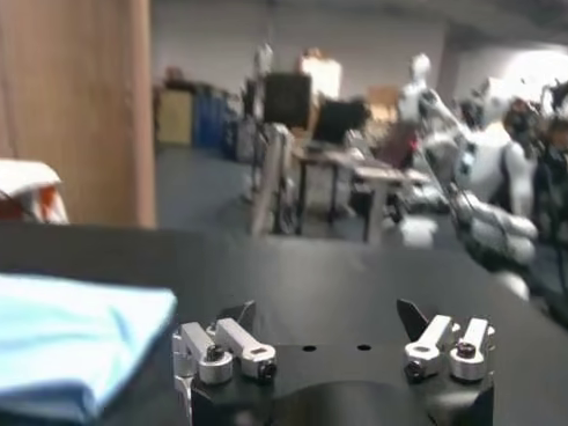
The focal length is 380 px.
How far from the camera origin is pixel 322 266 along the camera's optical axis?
0.67 meters

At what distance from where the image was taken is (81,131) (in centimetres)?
192.9

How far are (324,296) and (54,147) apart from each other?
71.36 inches

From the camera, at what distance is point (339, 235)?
11.038 ft

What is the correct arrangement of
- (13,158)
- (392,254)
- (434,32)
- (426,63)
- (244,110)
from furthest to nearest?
(434,32) > (244,110) > (426,63) > (13,158) > (392,254)

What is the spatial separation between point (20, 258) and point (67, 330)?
29.7 centimetres

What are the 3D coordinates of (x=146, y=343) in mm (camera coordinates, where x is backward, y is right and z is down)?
(-404, -142, 136)

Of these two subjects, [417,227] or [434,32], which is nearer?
[417,227]

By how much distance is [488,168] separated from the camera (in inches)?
69.74

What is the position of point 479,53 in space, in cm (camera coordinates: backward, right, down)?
(-660.0, 351.3, -285.2)

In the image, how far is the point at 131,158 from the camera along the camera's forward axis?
6.854 ft

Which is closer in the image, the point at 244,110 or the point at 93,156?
the point at 93,156

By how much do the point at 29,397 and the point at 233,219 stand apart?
3.25 metres

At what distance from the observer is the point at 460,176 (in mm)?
1897

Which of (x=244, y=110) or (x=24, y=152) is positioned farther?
(x=244, y=110)

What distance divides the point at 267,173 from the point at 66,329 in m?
2.38

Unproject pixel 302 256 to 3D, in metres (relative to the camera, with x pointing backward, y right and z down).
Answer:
(-0.709, 0.036, 0.081)

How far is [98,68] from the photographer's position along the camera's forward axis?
6.161ft

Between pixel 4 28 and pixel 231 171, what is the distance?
153.86 inches

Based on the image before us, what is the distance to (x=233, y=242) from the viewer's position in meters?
0.75

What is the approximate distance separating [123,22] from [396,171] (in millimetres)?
1472

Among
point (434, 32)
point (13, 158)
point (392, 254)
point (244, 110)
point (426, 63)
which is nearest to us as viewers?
point (392, 254)

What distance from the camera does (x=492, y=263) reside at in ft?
6.76
